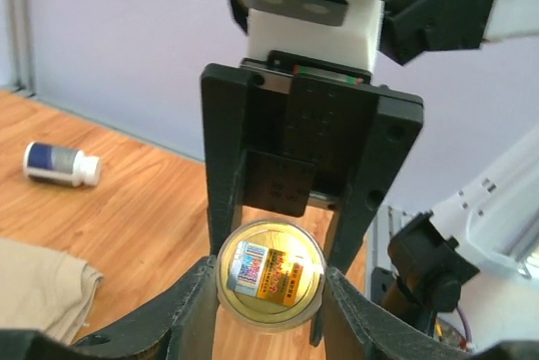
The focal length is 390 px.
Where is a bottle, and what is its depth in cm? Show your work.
Location: (48, 163)
Opposite edges: (58, 184), (65, 147)
Size in the image = √((65 - 58)² + (184 - 147)²) = 38 px
True size ≈ 5.0 cm
Distance from the camera = focal length × true size / size in the image = 390 × 5.0 / 38 = 51.3 cm
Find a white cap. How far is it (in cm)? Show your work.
Location: (90, 164)
Opposite edges: (90, 156), (90, 185)
Size in the image = 185 - 156 = 29 px
True size ≈ 3.9 cm
Distance from the camera = focal length × true size / size in the image = 390 × 3.9 / 29 = 52.4 cm
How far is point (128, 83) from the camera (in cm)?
74.9
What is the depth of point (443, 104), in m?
0.65
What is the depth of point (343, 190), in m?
0.20
